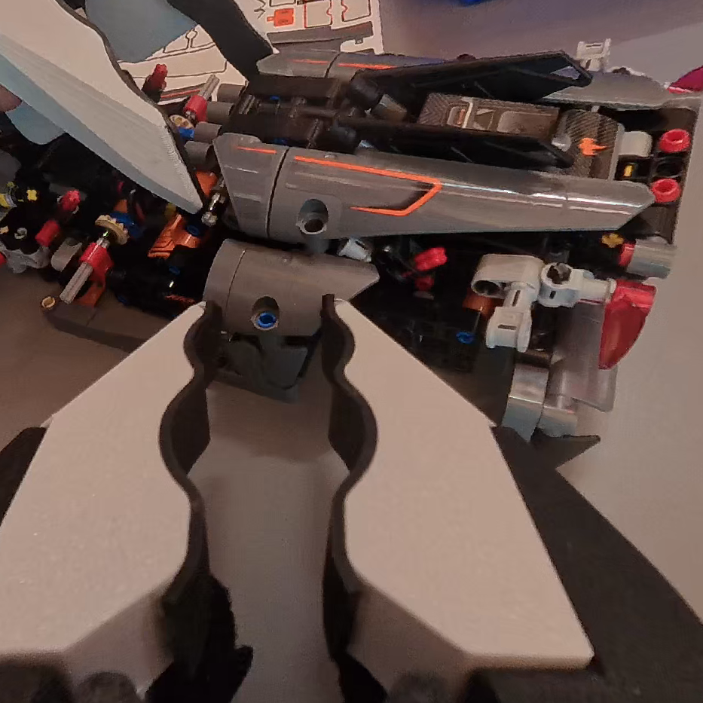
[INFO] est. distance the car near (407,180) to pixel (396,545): 98 mm.
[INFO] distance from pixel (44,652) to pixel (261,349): 117 mm.
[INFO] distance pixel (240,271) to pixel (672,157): 106 mm.
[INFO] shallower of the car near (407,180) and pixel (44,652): Pixel (44,652).
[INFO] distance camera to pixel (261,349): 171 mm.
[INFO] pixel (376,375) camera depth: 107 mm.
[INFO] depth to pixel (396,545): 76 mm.
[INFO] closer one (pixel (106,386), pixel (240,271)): Pixel (106,386).
